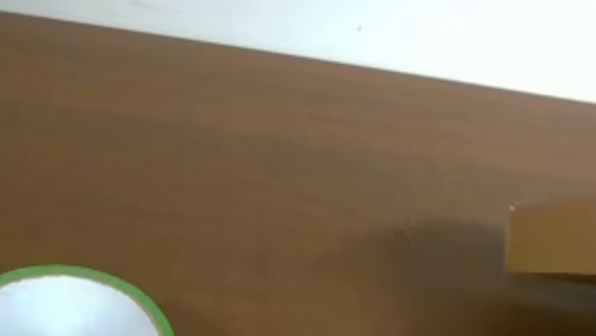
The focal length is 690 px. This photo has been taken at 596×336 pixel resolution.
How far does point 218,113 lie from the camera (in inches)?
20.13

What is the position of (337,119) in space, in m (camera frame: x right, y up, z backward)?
(0.028, 0.037, -0.542)

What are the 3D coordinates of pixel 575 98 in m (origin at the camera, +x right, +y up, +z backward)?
(0.256, 0.063, -0.679)

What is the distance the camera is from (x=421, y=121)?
22.55 inches

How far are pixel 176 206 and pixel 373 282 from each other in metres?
0.122

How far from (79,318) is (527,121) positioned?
454mm

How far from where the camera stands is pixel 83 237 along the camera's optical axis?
36.1 cm

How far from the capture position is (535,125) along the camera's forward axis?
611 millimetres

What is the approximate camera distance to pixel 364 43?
63.4 cm

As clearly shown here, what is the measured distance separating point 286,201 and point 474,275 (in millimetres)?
120

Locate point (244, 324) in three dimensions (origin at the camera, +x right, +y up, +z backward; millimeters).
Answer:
(-27, -78, -335)

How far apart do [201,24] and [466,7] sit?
0.750 feet

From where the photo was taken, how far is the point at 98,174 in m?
0.413

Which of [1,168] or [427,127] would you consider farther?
[427,127]

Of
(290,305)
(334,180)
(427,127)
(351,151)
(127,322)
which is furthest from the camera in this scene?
(427,127)

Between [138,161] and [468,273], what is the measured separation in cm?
21.3

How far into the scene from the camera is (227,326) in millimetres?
331

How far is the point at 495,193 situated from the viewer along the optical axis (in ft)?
1.640

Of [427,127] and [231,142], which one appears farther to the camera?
[427,127]

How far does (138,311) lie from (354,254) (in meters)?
0.170

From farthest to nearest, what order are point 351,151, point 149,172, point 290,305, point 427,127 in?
point 427,127 → point 351,151 → point 149,172 → point 290,305

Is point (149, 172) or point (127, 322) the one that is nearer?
point (127, 322)

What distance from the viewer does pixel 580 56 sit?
2.150ft
